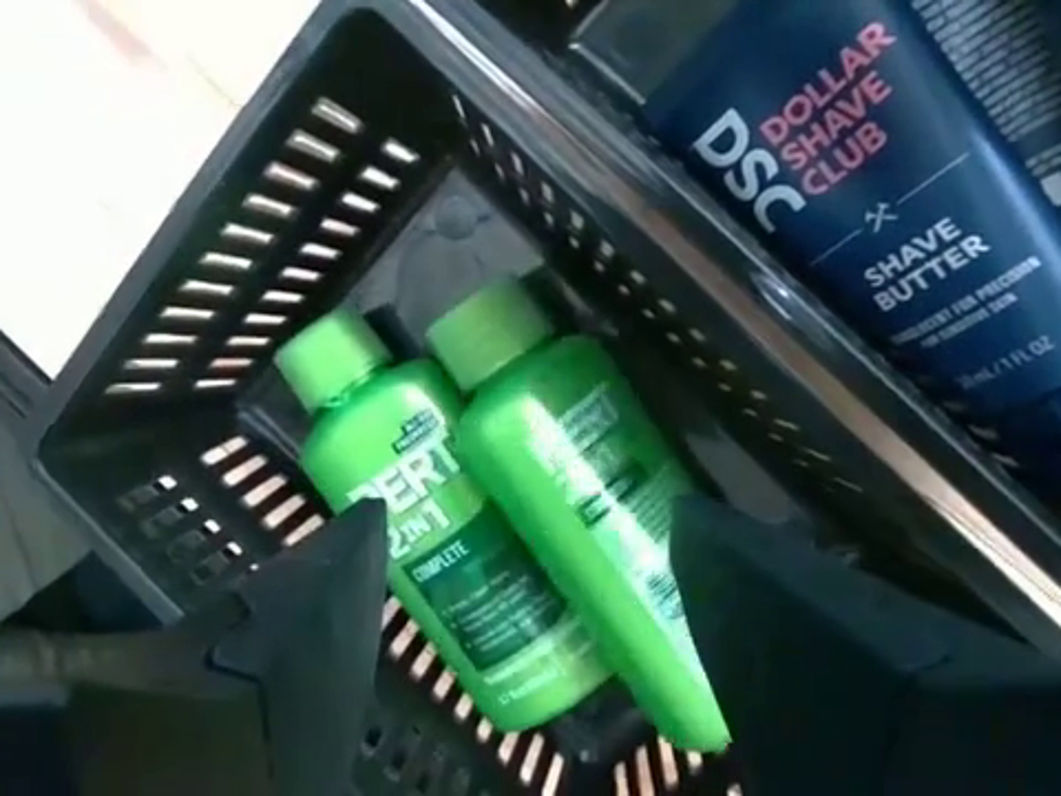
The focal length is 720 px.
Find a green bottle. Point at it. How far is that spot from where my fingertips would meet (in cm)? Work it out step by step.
Where the fingertips would meet: pixel (545, 520), depth ≈ 10.9 cm
Green bottle: pixel (511, 640), depth ≈ 14.2 cm
Forward = object depth - fingertip depth = 14.2 - 10.9 = 3.3 cm
Right of the fingertips ≈ -0.3 cm
Down from the fingertips ≈ 2.9 cm
Total distance = sqrt(forward^2 + right^2 + down^2) = sqrt(3.3^2 + (-0.3)^2 + 2.9^2) = 4.4 cm
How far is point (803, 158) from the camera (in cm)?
12.6
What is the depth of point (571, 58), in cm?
14.5
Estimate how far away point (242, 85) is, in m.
0.173
